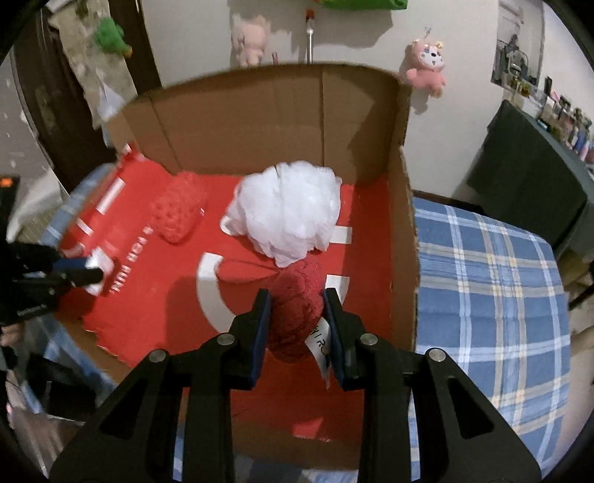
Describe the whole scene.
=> A black gripper reaches over an open cardboard box with a red bottom, which holds a white ruffled puff and reddish soft items. The box sits on a table with a checked cloth, and another gripper is partly visible on the left. Behind it are a pale wall with small plush toys and a dark-covered table holding bottles.
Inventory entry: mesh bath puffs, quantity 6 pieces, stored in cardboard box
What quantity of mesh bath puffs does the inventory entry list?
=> 6 pieces
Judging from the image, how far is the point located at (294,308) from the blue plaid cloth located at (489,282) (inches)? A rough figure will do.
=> 8
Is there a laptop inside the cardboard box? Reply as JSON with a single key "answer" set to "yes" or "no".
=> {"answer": "no"}
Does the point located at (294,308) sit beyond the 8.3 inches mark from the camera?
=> No
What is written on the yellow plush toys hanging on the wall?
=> The plush toys on the wall are pink, not yellow, and no writing can be seen on them.
